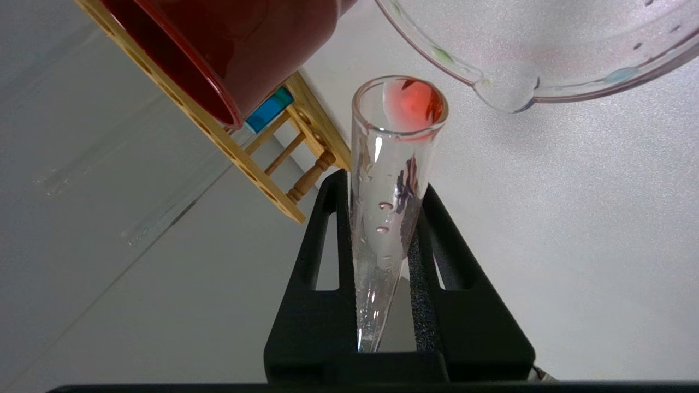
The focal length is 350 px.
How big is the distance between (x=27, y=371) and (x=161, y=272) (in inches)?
7.60

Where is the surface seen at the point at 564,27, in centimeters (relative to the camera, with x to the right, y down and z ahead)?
(7.3, -5.6, 11.6)

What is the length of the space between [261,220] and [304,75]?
0.35 m

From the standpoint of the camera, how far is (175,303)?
53.9 centimetres

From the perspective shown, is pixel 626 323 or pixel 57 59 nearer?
pixel 626 323

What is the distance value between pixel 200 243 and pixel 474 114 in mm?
472

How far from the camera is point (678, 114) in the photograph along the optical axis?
0.370ft

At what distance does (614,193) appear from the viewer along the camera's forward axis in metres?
0.16

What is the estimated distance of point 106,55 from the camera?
0.39 meters

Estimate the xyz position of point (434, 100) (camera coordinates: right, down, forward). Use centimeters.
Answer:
(2.4, -2.5, 9.4)

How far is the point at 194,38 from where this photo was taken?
11.2 cm

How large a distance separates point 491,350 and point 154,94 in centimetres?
48.0

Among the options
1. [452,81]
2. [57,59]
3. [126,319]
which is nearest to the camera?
[452,81]

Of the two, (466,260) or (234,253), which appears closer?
(466,260)

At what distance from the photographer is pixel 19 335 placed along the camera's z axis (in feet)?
1.43

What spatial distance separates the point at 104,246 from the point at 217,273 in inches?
6.59

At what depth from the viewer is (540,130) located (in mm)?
159

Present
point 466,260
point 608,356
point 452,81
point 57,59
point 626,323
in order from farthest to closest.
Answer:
point 57,59 > point 608,356 > point 626,323 > point 452,81 > point 466,260

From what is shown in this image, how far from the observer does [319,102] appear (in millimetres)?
316

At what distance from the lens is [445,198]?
0.29 metres

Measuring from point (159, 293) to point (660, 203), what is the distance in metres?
0.57

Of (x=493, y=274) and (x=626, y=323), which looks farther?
(x=493, y=274)

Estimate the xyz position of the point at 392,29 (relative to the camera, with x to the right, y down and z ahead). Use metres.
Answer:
(0.023, -0.083, 0.176)
